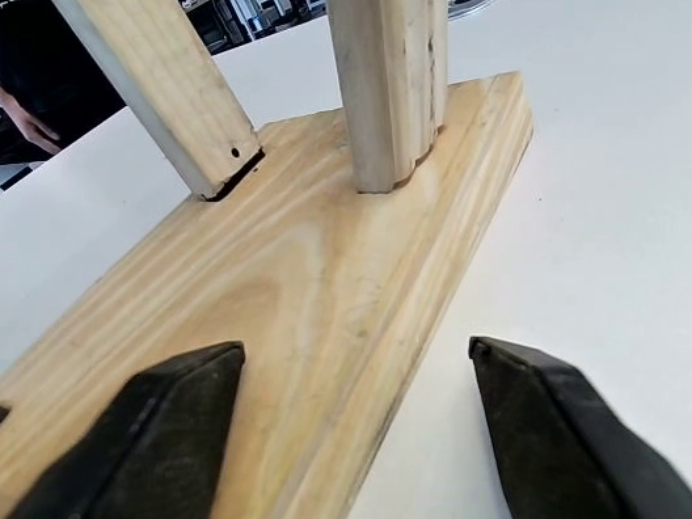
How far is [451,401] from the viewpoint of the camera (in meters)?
0.100

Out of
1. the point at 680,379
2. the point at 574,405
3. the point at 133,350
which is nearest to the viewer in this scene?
the point at 574,405

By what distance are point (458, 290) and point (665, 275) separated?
0.057 meters

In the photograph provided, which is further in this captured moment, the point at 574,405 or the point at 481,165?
the point at 481,165

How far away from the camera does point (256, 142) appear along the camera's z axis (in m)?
0.221

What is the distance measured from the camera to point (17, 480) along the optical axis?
0.354 ft

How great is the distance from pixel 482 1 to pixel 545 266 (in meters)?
0.315

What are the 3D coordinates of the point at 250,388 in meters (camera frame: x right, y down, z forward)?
(-0.024, 0.032, 0.098)

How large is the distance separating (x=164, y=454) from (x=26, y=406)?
0.107 m

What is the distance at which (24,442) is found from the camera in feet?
0.398

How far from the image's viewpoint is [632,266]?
111 mm

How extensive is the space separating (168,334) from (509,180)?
0.458 ft

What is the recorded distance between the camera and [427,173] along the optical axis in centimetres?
14.8

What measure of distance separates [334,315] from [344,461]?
3.6 centimetres

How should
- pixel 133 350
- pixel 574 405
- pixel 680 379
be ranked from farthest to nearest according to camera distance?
pixel 133 350 > pixel 680 379 > pixel 574 405

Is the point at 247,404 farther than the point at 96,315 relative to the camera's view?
No

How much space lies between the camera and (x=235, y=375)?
0.093 m

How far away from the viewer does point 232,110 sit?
215mm

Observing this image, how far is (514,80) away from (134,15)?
16.0cm

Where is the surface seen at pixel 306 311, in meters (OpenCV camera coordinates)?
(-0.011, 0.014, 0.109)

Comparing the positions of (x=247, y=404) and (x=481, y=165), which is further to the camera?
(x=481, y=165)

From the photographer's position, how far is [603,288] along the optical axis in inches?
4.30

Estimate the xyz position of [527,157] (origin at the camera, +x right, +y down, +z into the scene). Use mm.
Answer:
(77, -43, 171)
